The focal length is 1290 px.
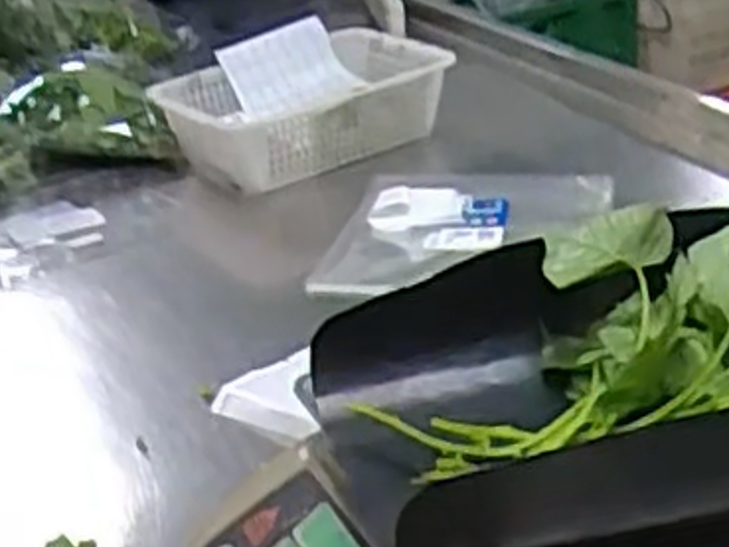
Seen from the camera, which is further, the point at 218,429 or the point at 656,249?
the point at 218,429

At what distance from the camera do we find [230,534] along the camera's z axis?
78.6 cm

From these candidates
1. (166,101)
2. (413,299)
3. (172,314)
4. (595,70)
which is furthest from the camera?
(595,70)

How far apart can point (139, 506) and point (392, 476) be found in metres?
0.316

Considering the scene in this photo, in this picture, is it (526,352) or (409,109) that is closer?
(526,352)

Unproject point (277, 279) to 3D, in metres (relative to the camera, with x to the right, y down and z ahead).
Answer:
(-0.087, 0.006, 1.305)

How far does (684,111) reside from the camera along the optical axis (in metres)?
1.457

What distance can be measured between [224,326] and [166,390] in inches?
3.90

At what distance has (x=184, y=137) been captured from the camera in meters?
1.363

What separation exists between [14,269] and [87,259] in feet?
0.224

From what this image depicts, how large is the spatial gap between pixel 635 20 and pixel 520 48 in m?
1.230

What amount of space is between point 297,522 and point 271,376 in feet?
0.858

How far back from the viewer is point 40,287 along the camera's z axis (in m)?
1.203

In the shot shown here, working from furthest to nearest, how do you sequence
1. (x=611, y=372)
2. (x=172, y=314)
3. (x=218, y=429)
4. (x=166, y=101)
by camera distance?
(x=166, y=101)
(x=172, y=314)
(x=218, y=429)
(x=611, y=372)

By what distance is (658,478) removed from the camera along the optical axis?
61.1 centimetres

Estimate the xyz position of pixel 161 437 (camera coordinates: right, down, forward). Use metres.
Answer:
(-0.156, 0.126, 0.993)

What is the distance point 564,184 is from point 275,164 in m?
0.295

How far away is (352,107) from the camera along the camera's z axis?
4.512 feet

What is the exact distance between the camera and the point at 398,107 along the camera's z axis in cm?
137.1

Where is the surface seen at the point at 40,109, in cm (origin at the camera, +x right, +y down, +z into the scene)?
(-34.6, -17.5, 139.0)

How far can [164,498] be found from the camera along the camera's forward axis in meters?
0.949

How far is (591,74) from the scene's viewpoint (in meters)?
1.548

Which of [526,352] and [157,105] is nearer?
[526,352]
